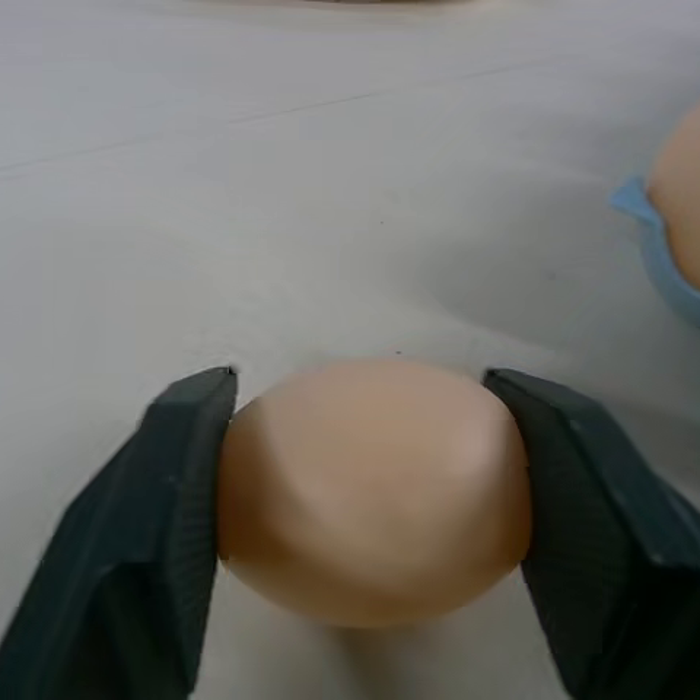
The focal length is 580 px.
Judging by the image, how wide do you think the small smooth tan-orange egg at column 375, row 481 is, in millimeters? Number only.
42
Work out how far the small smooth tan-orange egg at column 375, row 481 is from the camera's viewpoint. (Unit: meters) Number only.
0.073
